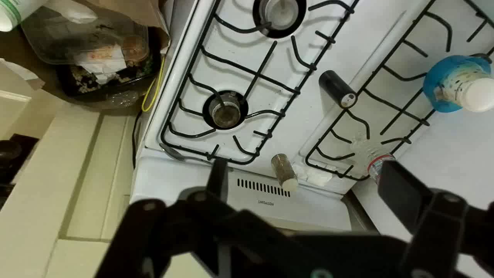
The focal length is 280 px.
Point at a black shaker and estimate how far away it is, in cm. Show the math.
Position in the image: (335, 87)
Edge pixels: (330, 97), (345, 82)
Span in the image = sqrt((345 - 330)^2 + (97 - 82)^2) = 21 px
Actual span: about 4.0 cm
Distance = focal length * actual span / span in the image = 280 * 4.0 / 21 = 53.3 cm
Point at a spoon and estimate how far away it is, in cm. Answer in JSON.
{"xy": [172, 152], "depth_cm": 61.0}
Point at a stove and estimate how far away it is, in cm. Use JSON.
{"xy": [293, 131], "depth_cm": 65.9}
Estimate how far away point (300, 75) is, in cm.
59.8
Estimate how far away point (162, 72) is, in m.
0.586
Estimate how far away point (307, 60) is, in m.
0.580
